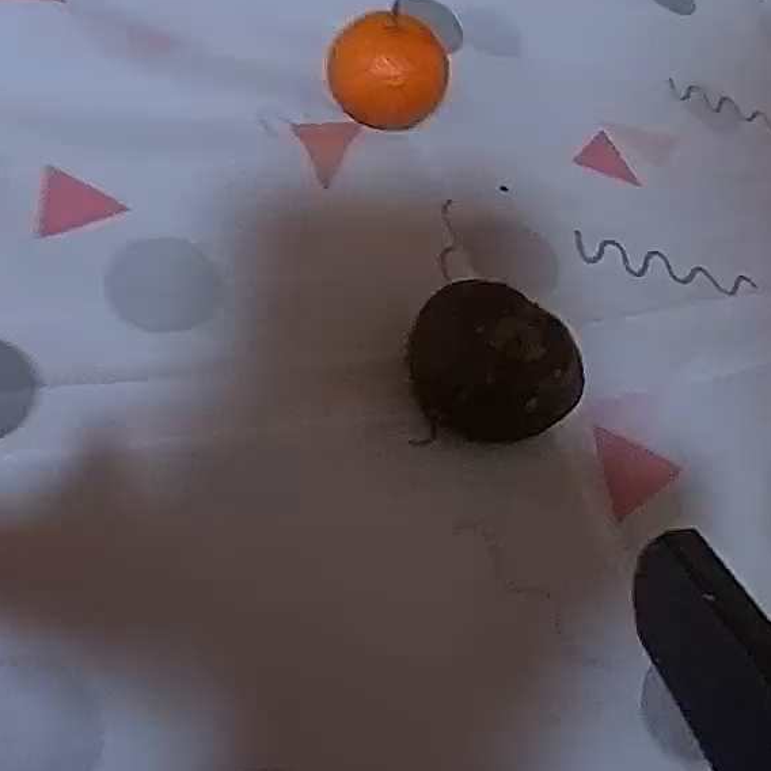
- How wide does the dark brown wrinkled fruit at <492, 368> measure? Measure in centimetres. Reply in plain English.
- For the dark brown wrinkled fruit at <492, 368>, the width is 4.3 cm.
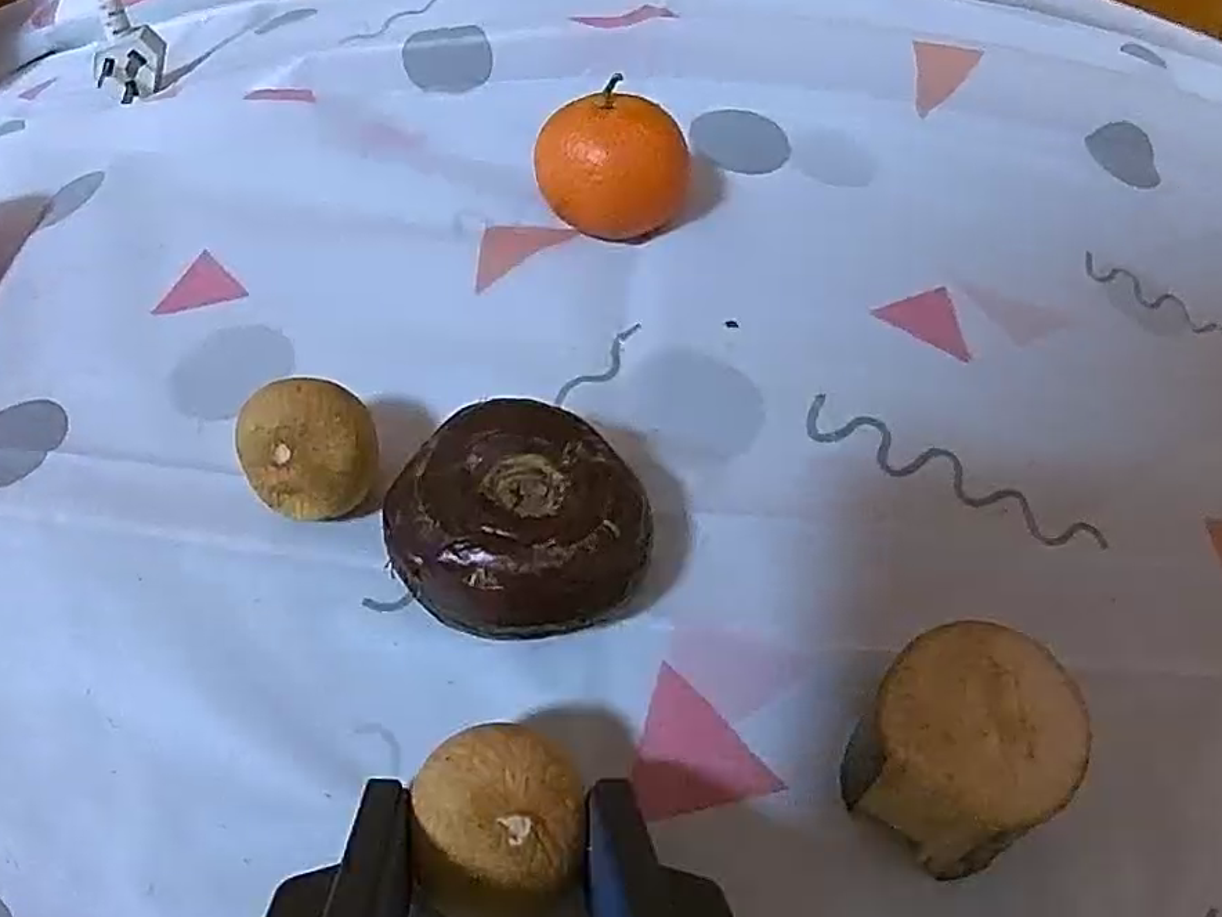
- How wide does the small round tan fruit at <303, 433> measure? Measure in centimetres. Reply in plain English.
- For the small round tan fruit at <303, 433>, the width is 2.6 cm.
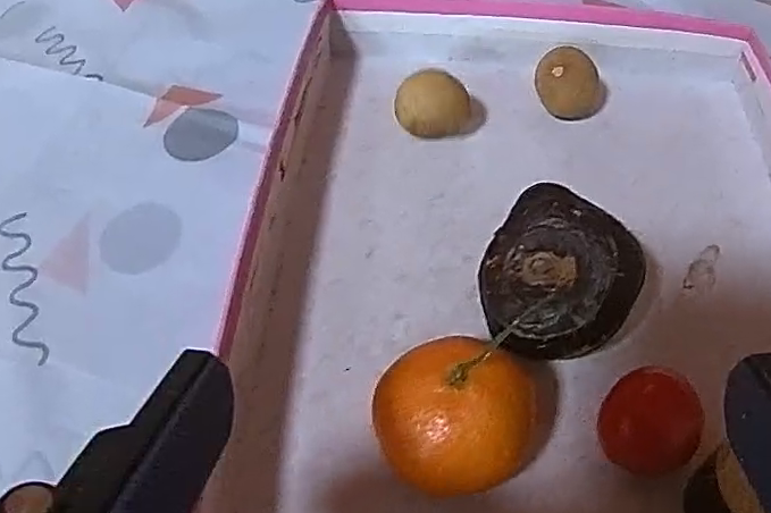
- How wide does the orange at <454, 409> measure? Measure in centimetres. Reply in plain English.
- For the orange at <454, 409>, the width is 3.9 cm.
